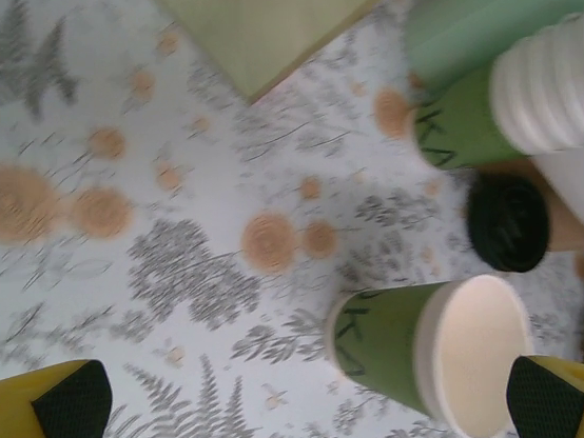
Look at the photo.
From this vantage point, how far off is the spot at pixel (439, 371)? Report lengths in m. Answer in a sentence. Answer: I'd say 0.195 meters.
How much distance separates the camera from the spot at pixel (466, 393)? Report lengths in m. Tell me briefly. Answer: 0.247 meters from the camera.
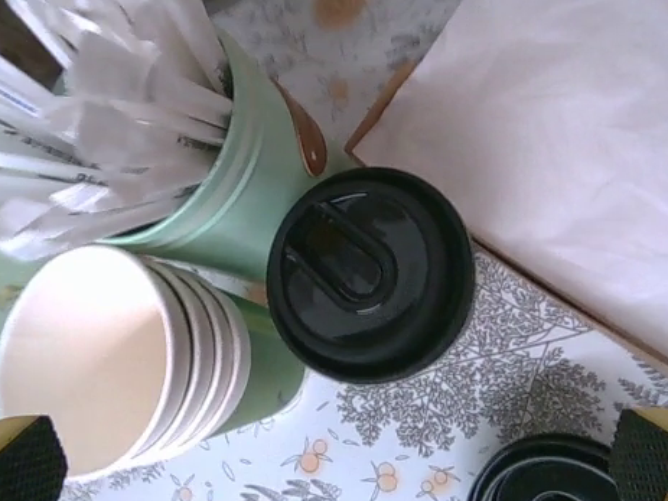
From this vantage point, how far off is the spot at pixel (375, 158)? Report lengths in m. Answer in a sentence. Answer: I'd say 0.307 meters.
How much distance separates the camera from the spot at pixel (290, 0)? Report lengths in m. Tell me briefly. Answer: 0.409 meters from the camera.
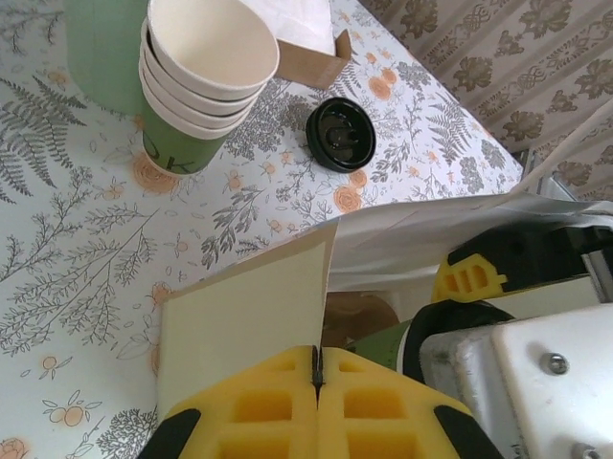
From this vantage point, how far off is the spot at pixel (67, 347)? Report lengths in m. Answer in a sentence. Answer: I'd say 0.279 meters.
How much distance separates the camera from the spot at pixel (312, 37)? Report lengths in m. Tell me briefly. Answer: 0.472 meters from the camera.
